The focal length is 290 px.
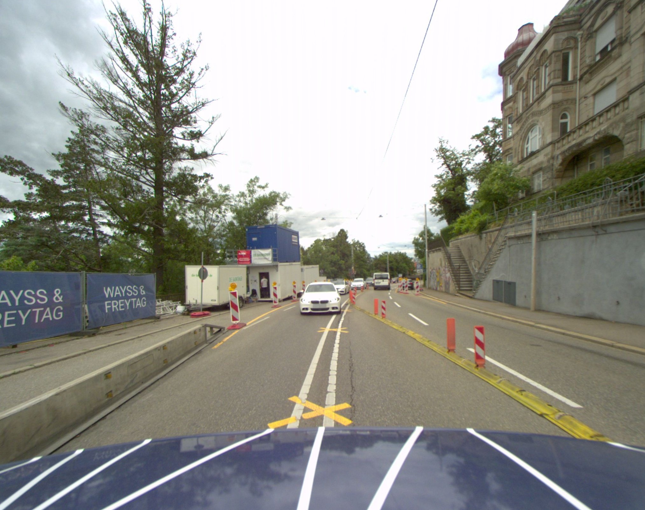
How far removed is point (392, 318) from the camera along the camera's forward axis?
457 inches

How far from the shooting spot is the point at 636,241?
7463 millimetres

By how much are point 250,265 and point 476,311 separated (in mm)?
14452

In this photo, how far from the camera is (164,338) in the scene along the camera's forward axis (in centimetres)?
900

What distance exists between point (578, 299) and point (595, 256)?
1490 millimetres

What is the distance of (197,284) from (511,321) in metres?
14.0

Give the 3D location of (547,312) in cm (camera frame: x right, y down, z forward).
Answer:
(848, 219, 1073)

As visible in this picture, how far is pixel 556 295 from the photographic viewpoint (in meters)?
10.2

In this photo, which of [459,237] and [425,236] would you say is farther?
[425,236]

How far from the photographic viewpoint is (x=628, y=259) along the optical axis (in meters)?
7.65

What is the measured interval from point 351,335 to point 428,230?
3655 cm

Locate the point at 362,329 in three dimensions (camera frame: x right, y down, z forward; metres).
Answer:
(1.31, 2.45, 9.27)

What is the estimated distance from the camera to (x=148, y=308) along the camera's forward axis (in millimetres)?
11752

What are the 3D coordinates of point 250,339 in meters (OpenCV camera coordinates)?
(-2.10, 2.47, 8.25)

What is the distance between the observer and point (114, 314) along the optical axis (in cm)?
994

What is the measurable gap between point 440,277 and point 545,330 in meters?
20.0

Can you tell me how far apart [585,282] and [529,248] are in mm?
3189

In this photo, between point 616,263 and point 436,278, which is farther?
point 436,278

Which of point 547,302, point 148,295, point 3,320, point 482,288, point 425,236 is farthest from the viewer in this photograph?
point 425,236

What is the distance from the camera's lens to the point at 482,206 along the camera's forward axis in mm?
24340

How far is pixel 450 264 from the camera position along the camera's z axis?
23873 millimetres

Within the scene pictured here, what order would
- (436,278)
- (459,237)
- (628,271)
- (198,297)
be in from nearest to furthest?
1. (628,271)
2. (198,297)
3. (459,237)
4. (436,278)

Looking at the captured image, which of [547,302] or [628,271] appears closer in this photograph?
[628,271]
